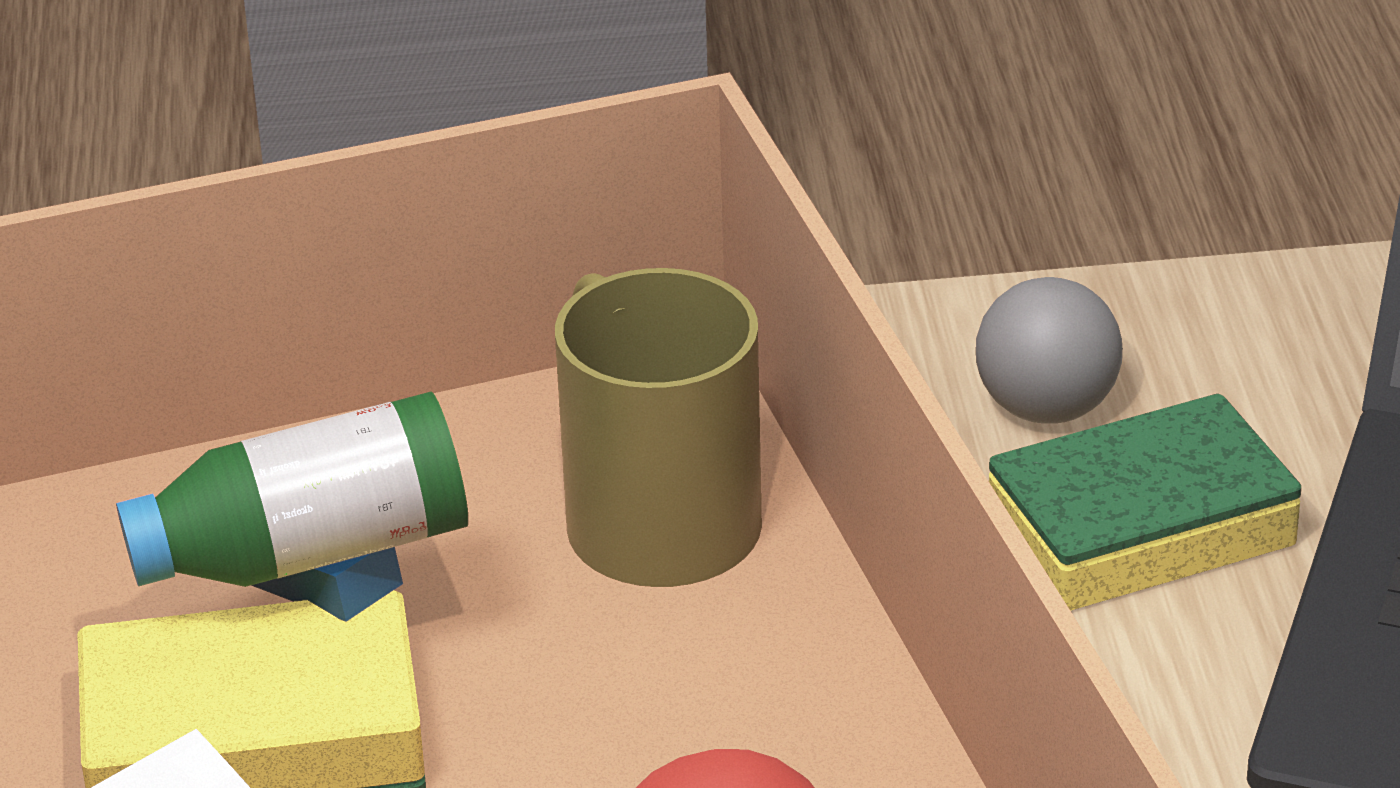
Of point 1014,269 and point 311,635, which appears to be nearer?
point 311,635

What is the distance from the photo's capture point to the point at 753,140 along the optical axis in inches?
55.28

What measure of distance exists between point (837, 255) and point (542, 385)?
0.601 feet

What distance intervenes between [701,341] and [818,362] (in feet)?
0.150

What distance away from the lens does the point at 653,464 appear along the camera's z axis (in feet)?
4.412

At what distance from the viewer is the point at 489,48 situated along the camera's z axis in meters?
2.430

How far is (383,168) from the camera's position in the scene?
4.623 feet

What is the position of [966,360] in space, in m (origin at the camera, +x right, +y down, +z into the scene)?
(0.106, -0.013, 1.491)

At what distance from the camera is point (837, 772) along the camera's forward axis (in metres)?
1.297

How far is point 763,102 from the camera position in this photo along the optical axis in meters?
2.839

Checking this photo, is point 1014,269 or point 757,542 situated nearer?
point 757,542

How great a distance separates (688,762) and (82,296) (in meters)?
0.346

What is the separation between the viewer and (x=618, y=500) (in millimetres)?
1359

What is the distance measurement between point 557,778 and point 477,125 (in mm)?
265

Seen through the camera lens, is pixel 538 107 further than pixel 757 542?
Yes

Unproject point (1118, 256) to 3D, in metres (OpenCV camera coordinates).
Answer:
(0.298, -0.098, 2.665)

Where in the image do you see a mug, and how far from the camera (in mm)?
(660, 442), 1339 mm

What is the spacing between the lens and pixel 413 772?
4.217 ft
